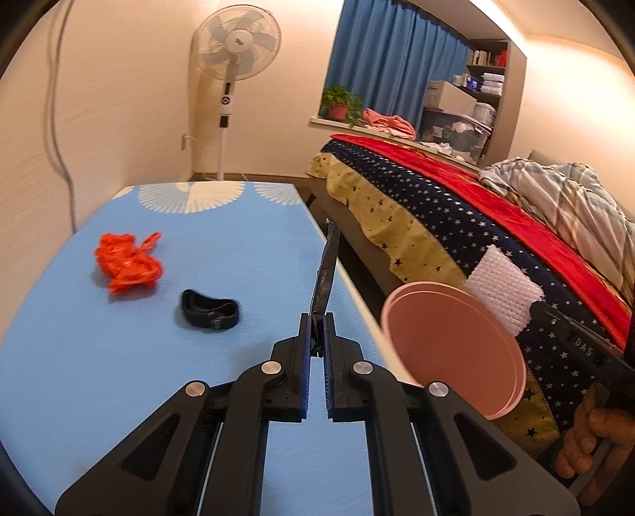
(1) Which would the camera see as farther away: the black wrapper at (326, 274) or the blue table at (119, 357)?
Solution: the blue table
(2) Which would the camera see as farther away: pixel (165, 282) or pixel (237, 122)?
Solution: pixel (237, 122)
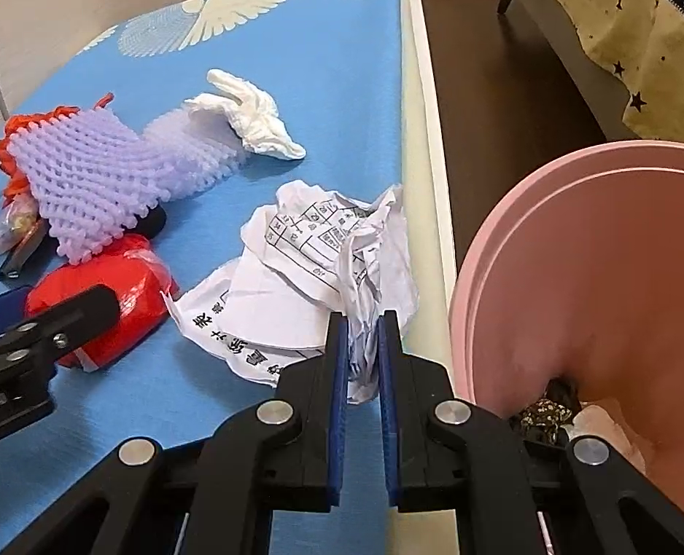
(3) Which would the camera see as farther away: pixel (301, 268) or pixel (364, 359)?
Solution: pixel (301, 268)
(4) Which would the camera see as farther away: the crumpled printed paper at (319, 273) or pixel (350, 109)?
Solution: pixel (350, 109)
